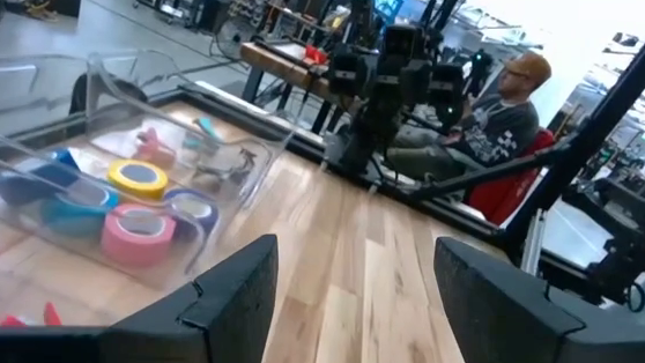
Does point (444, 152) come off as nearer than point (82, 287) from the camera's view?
No

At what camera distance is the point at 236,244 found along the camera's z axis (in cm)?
42.9

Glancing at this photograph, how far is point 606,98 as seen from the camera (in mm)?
675

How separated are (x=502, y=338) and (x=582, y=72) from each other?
4.825 metres

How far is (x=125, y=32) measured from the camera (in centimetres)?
409.5

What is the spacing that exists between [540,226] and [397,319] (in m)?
0.468

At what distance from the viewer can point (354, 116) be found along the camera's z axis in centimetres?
72.0

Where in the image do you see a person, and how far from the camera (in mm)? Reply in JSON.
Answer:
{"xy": [506, 98], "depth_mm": 2217}

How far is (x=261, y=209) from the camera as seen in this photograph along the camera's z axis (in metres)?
0.521

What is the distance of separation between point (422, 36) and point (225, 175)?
0.356 m

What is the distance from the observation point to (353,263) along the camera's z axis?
0.498 m

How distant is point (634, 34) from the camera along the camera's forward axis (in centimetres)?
370.6

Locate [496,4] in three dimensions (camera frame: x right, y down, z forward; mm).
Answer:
(1764, -1797, 3820)

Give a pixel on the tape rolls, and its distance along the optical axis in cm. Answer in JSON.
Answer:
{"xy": [136, 246], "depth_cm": 32.9}

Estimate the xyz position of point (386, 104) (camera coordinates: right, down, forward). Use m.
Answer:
(0.115, -0.138, 0.680)

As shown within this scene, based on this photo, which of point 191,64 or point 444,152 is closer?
point 444,152

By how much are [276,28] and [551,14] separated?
278.3 centimetres

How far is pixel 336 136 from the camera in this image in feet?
2.612

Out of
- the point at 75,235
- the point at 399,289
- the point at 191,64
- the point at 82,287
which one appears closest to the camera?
the point at 82,287
